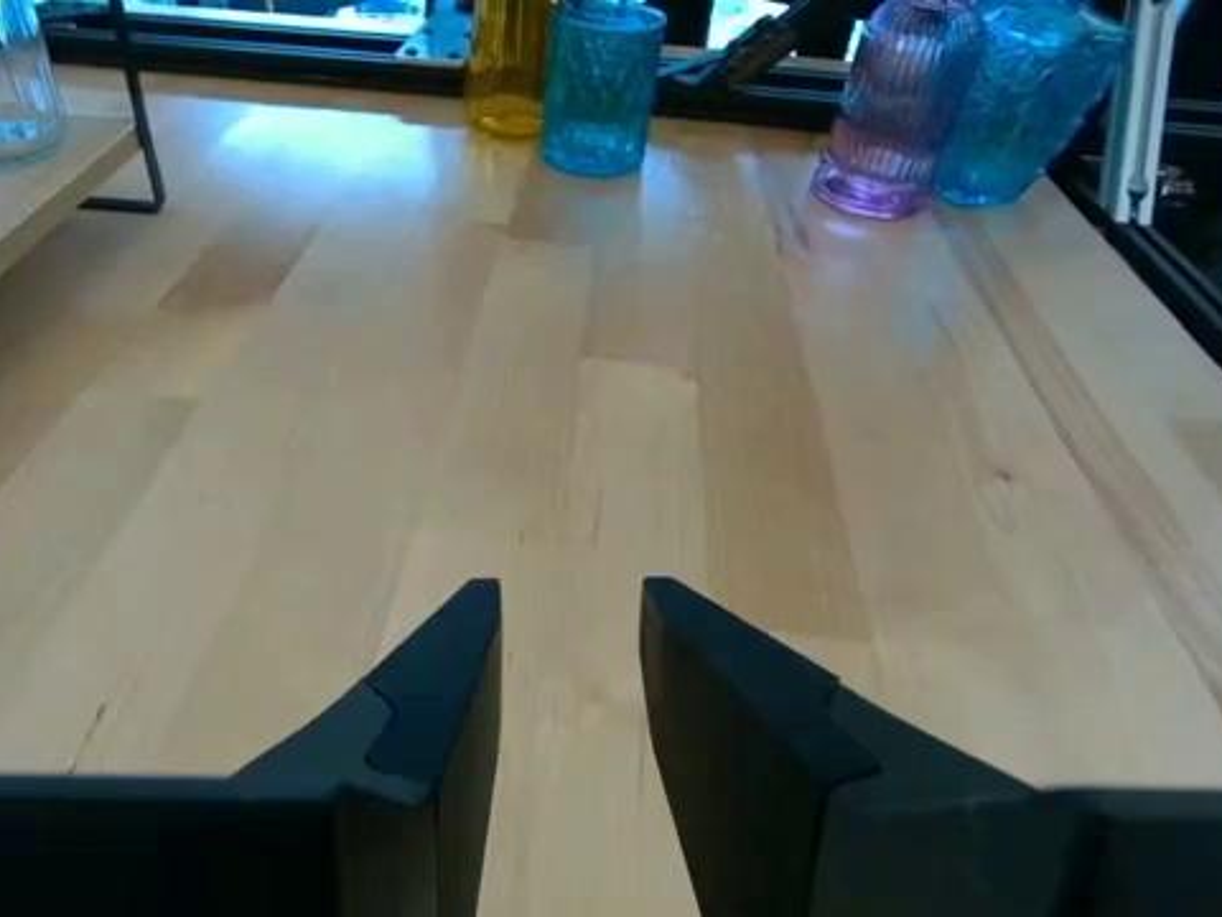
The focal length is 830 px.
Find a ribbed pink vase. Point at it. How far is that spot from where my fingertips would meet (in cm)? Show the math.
Where the fingertips would meet: at (567, 611), depth ≈ 11.0 cm
Ribbed pink vase: at (917, 64), depth ≈ 41.0 cm
Ahead = object depth - fingertip depth = 41.0 - 11.0 = 30.0 cm
Right of the fingertips ≈ 20.4 cm
Down from the fingertips ≈ -22.1 cm
Total distance = √(ahead² + right² + down²) = √(30.0² + 20.4² + (-22.1)²) = 42.5 cm
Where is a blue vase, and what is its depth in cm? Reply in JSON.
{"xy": [1057, 47], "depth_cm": 41.1}
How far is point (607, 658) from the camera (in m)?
0.234
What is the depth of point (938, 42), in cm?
40.5
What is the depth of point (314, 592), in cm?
24.7
